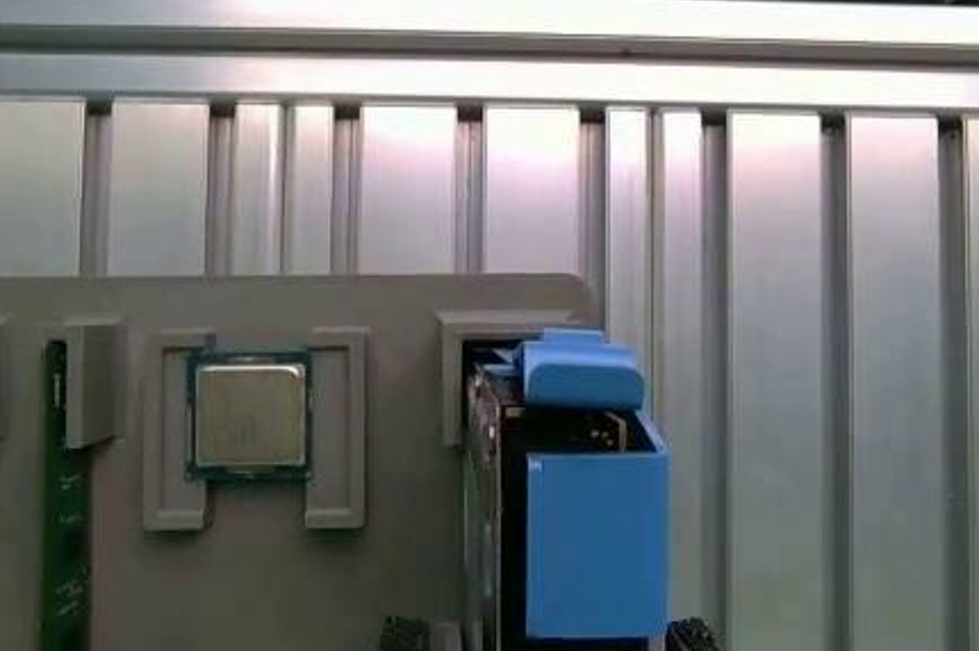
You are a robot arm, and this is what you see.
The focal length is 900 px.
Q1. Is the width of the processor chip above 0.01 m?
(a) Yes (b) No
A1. a

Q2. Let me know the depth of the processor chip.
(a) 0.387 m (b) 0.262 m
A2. b

